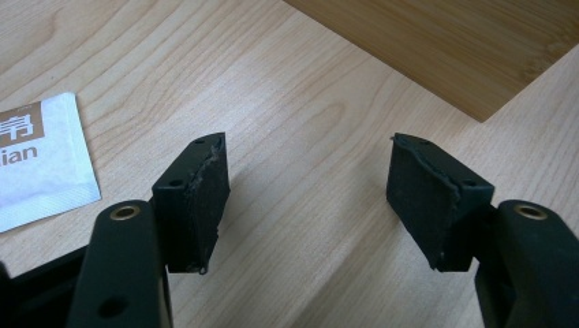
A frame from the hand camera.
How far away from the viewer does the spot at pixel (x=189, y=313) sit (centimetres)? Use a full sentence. The spot at pixel (x=189, y=313) sits 9.0 centimetres from the camera.
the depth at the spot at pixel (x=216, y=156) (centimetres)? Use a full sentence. The camera is separated from the spot at pixel (x=216, y=156) by 8.1 centimetres.
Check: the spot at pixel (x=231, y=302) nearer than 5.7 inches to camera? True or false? True.
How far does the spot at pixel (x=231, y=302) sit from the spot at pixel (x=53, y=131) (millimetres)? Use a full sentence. The actual distance between the spot at pixel (x=53, y=131) and the spot at pixel (x=231, y=302) is close to 93 millimetres.
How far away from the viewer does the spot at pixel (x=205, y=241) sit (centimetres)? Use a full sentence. The distance from the camera to the spot at pixel (x=205, y=241) is 7.1 centimetres.
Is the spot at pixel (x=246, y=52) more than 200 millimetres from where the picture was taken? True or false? False.
